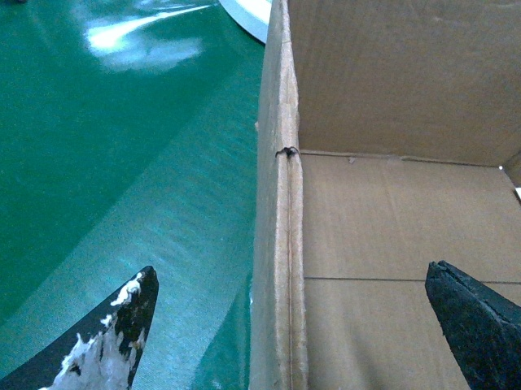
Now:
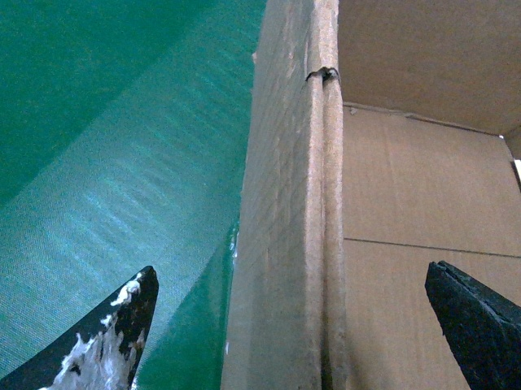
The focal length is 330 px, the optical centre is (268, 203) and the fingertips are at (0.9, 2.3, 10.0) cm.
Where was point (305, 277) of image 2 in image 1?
[275, 302]
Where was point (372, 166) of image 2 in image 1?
[374, 209]
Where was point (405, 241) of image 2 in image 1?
[415, 277]
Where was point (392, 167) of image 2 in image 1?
[394, 207]
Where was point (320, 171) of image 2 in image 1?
[286, 223]
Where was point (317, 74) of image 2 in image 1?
[281, 152]
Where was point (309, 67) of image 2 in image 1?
[276, 147]
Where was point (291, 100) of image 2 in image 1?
[272, 169]
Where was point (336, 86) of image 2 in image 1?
[297, 159]
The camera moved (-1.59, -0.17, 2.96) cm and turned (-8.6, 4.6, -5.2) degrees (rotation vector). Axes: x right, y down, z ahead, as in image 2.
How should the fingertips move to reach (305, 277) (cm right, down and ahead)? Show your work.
Match in image 1: (275, 302)
Lens distortion: small
With the camera's turn undone = (275, 302) rotated by (8.6, -4.6, 5.2) degrees = (242, 249)
Parallax in x = 242 - 305 = -63 px
Pixels from centre = 242 - 268 = -26 px
Depth = (focal length · move right - pixels from centre · move ahead) / parallax = (330 · (-1.59) - (-26) · 2.96) / (-63) = (-524.7 - (-76.96)) / (-63) = -447.74 / (-63) = 7.1 cm
Right of the camera = (x - centre x) · depth / focal length = (305 - 268) · 7.1 / 330 = 0.8 cm
Down from the camera = (y - centre y) · depth / focal length = (277 - 203) · 7.1 / 330 = 1.6 cm
From the fingertips = (right, down, depth) - fingertips = (0.8, 1.6, 7.1) - (0.9, 2.3, 10.0) = (-0.1, -0.7, -2.9) cm
Between the fingers? no
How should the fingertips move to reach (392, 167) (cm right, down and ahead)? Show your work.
Match in image 1: (394, 207)
Lens distortion: small
With the camera's turn undone = (394, 207) rotated by (8.6, -4.6, 5.2) degrees = (367, 168)
Parallax in x = 367 - 392 = -25 px
Pixels from centre = 367 - 268 = 99 px
Depth = (focal length · move right - pixels from centre · move ahead) / parallax = (330 · (-1.59) - 99 · 2.96) / (-25) = (-524.7 - 293.04) / (-25) = -817.74 / (-25) = 32.7 cm
Right of the camera = (x - centre x) · depth / focal length = (392 - 268) · 32.7 / 330 = 12.3 cm
Down from the camera = (y - centre y) · depth / focal length = (167 - 203) · 32.7 / 330 = -3.6 cm
From the fingertips = (right, down, depth) - fingertips = (12.3, -3.6, 32.7) - (0.9, 2.3, 10.0) = (11.4, -5.9, 22.7) cm
Between the fingers? no
